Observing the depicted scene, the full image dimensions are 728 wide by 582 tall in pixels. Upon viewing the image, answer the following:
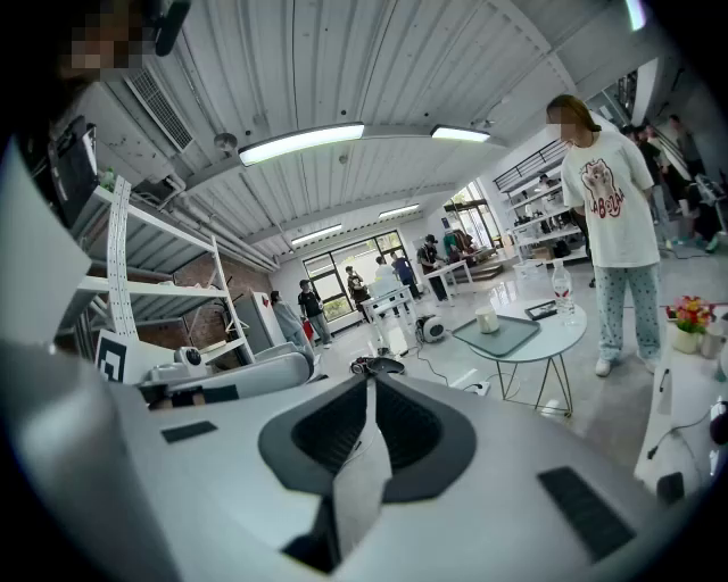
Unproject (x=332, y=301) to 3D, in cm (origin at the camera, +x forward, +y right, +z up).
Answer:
(494.3, -107.4, -34.4)

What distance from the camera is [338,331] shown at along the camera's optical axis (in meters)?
4.991

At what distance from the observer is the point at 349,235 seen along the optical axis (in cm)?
481.7

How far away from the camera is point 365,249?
16.101ft

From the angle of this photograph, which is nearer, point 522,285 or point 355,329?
point 522,285

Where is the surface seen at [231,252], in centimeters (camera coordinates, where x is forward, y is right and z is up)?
(243.7, -234.9, 63.3)

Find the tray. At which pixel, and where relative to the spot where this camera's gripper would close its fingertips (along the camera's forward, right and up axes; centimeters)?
(499, 335), offset (45.1, 50.8, -12.3)

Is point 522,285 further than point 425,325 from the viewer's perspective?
Yes

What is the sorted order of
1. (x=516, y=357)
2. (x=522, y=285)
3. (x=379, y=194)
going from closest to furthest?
(x=516, y=357) < (x=522, y=285) < (x=379, y=194)

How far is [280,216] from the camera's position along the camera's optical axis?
289.6 centimetres

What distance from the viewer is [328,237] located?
4.707 meters

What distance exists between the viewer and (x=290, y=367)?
106mm

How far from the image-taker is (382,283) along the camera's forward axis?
270.8 cm

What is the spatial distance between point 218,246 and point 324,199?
199.8cm

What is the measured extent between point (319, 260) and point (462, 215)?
16.266 ft

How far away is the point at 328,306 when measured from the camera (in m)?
4.939

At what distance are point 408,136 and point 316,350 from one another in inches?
175.95

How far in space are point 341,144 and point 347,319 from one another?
4245mm
